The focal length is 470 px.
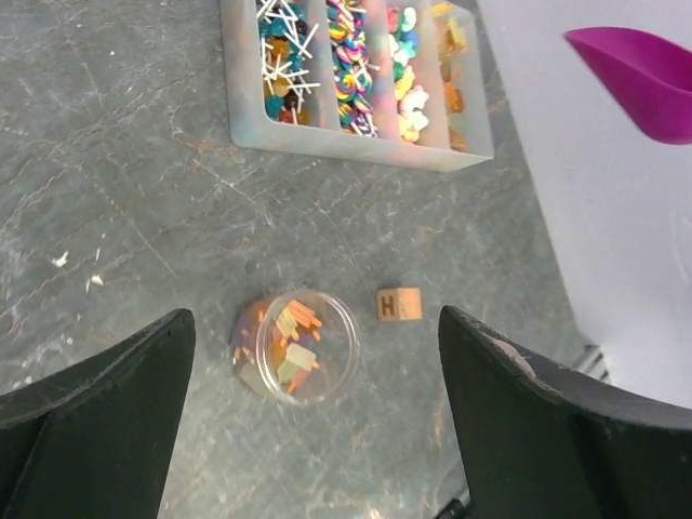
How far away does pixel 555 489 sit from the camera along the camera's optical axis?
7.7cm

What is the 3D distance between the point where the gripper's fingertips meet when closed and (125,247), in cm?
22.3

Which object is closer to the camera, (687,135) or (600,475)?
(600,475)

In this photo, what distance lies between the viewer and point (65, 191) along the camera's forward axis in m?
0.30

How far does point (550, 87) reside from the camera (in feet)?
2.19

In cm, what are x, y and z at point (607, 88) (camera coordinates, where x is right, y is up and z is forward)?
(16.5, 10.8, 30.3)

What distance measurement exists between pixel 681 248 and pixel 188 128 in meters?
0.62

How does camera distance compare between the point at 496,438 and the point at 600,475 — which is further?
the point at 496,438

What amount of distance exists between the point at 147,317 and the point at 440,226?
33.7cm

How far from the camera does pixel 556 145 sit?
2.257 feet

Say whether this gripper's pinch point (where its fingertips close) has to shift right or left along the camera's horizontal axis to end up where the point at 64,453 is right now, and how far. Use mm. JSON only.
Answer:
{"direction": "left", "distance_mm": 33}

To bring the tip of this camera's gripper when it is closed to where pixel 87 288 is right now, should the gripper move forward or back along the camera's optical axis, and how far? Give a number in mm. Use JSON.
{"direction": "forward", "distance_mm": 149}

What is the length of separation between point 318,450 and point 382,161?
0.28 metres

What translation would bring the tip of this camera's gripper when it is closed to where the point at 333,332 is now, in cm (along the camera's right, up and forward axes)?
(-0.2, -4.6, 27.0)

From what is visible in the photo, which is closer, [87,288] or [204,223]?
[87,288]

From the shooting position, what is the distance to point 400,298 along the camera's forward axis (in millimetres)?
438

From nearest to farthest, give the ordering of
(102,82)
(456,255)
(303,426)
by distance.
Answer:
1. (102,82)
2. (303,426)
3. (456,255)

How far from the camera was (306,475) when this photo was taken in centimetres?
38.4

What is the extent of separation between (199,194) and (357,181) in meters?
0.17

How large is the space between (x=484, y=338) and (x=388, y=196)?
387mm

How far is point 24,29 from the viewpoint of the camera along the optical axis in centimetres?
29.4

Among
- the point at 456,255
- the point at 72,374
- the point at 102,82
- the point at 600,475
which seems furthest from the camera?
the point at 456,255

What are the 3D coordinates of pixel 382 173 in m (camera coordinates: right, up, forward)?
(0.037, 0.089, 0.488)

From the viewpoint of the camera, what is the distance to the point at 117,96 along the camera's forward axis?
32.6 cm

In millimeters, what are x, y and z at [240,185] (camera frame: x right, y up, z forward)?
(-87, 61, 381)

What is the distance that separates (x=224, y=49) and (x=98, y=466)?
1.208 ft

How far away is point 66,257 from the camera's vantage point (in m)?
0.29
